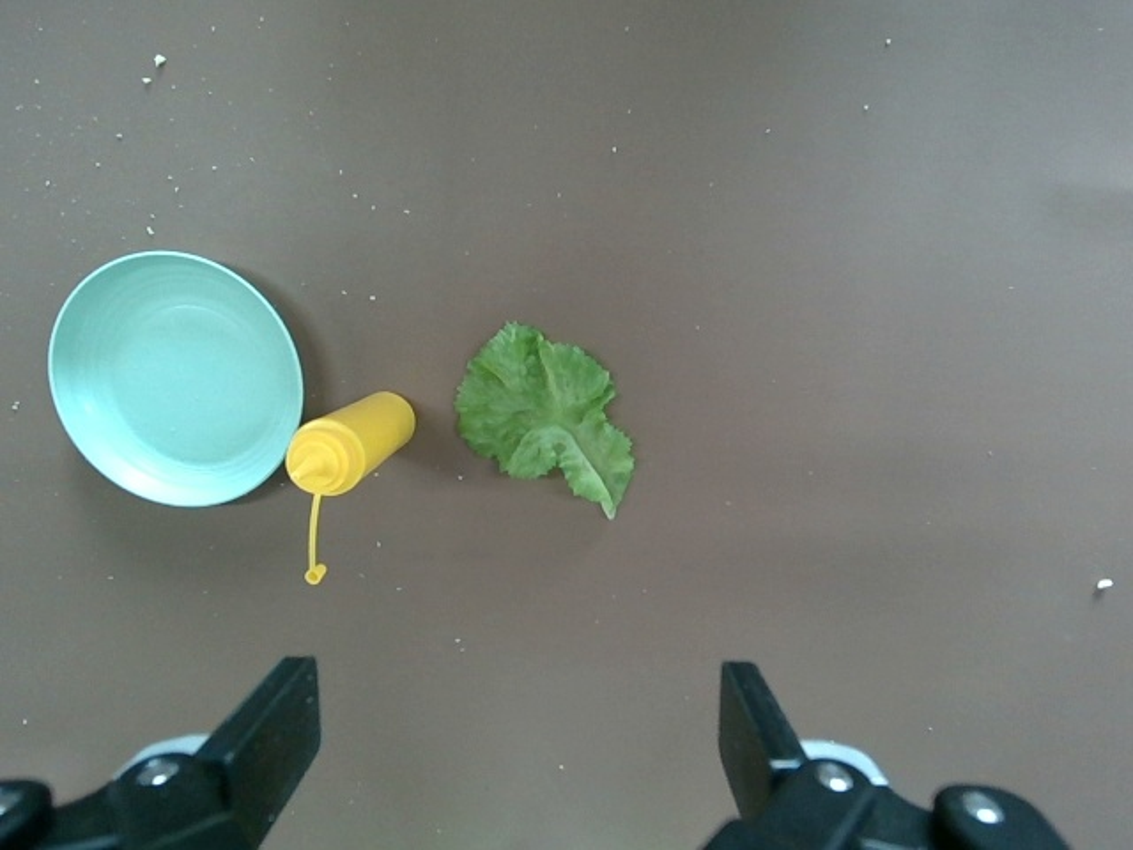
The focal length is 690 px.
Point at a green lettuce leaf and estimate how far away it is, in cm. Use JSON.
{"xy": [533, 397], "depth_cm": 53.9}
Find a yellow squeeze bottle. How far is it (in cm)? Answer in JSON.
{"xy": [340, 447], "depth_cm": 40.4}
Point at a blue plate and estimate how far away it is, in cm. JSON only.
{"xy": [174, 372], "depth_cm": 54.4}
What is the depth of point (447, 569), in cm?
57.8
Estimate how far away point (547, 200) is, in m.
0.517
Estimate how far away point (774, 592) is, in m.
0.576
